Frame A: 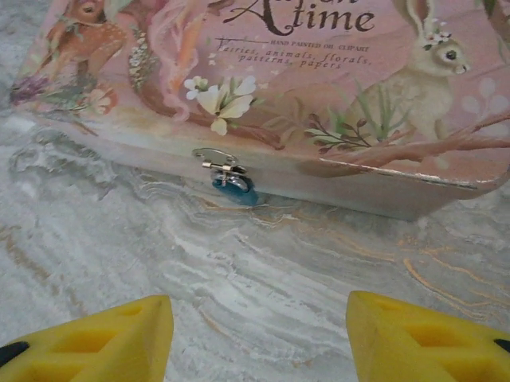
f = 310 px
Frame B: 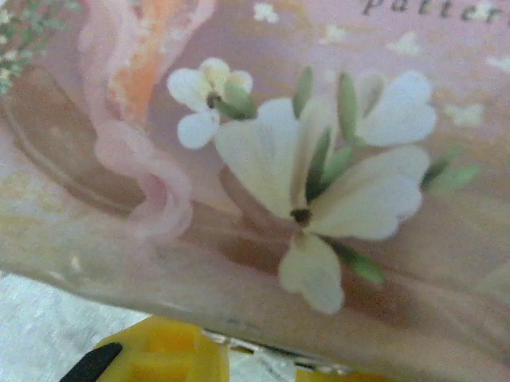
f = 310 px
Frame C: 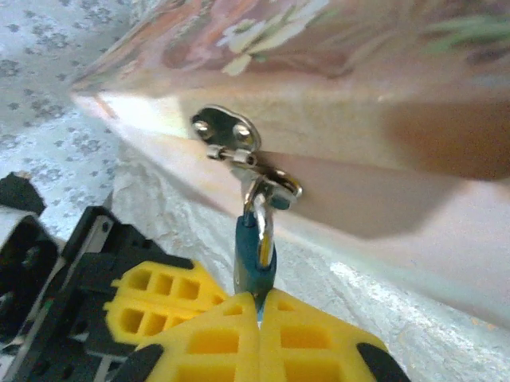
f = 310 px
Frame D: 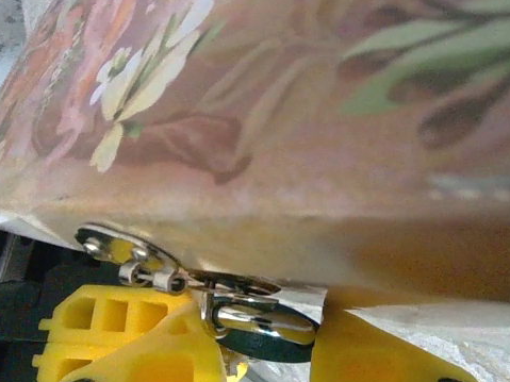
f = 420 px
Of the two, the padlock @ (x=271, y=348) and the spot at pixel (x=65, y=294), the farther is the spot at pixel (x=65, y=294).
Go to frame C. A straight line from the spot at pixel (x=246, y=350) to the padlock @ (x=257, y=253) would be 2.9 cm long.
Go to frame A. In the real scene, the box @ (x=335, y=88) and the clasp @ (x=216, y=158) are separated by 6.3 cm, point to point.
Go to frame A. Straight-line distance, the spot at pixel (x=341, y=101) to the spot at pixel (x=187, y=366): 18.4 cm.
